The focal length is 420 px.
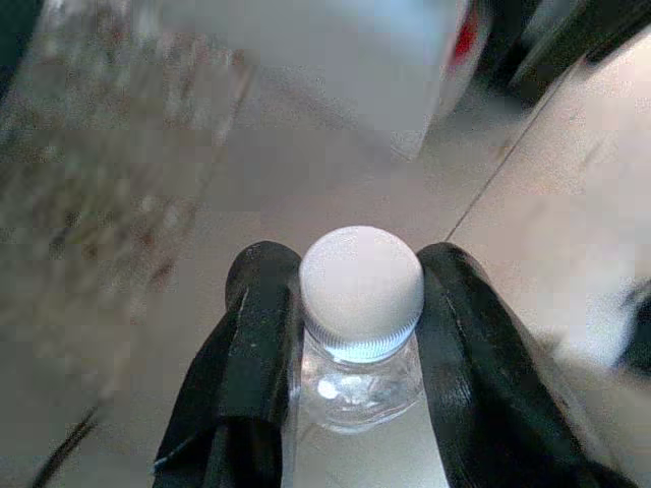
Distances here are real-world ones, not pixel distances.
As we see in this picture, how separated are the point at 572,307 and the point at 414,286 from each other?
64.2 centimetres

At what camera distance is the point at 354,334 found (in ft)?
0.273

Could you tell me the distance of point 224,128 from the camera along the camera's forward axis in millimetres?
678

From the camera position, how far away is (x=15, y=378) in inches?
33.14

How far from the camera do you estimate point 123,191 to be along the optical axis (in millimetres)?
731

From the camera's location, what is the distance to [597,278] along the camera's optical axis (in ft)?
2.003

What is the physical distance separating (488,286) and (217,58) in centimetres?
70.3

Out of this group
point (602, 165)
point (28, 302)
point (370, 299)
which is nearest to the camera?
point (370, 299)

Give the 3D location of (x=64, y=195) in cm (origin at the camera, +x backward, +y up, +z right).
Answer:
(-76.9, 8.8, -50.1)

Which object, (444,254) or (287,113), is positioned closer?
(444,254)

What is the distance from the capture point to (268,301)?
0.072 meters

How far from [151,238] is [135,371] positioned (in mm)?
275

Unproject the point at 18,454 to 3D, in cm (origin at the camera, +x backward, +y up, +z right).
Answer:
(-85.1, -44.4, -64.9)

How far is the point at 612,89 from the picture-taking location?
580mm

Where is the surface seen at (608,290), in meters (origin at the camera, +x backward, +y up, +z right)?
(-0.610, -0.072, 0.417)

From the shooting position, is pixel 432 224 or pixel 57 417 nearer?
pixel 432 224

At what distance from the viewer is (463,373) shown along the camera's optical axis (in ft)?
0.211

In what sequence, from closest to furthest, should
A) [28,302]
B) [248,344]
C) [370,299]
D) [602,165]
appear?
[248,344], [370,299], [602,165], [28,302]

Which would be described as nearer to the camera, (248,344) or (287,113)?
(248,344)

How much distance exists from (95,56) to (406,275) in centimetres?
82.5

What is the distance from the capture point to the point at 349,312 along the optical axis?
8.5 cm

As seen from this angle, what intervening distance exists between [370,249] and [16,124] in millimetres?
939

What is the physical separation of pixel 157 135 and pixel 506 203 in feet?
1.907
